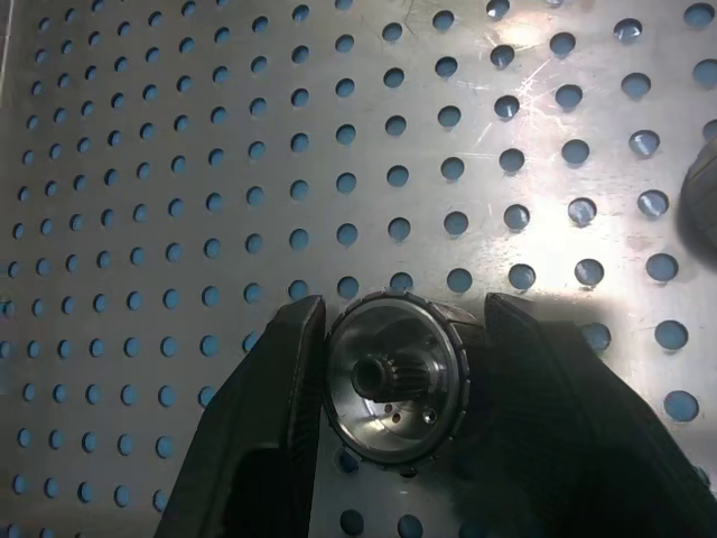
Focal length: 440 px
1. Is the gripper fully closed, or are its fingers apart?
The gripper is partly open, with its fingers apart on either side of a round metal part.
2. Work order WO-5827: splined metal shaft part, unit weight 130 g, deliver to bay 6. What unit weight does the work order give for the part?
The work order gives a unit weight of 130 g.
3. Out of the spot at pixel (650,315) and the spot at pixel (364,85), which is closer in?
the spot at pixel (650,315)
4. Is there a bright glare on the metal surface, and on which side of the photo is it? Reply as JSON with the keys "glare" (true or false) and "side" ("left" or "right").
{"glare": true, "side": "right"}
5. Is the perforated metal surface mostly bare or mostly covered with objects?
Mostly bare
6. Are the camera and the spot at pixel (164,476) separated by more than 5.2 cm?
yes
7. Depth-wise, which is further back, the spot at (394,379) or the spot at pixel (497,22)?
the spot at pixel (497,22)
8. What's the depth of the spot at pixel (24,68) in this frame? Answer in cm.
17.8 cm
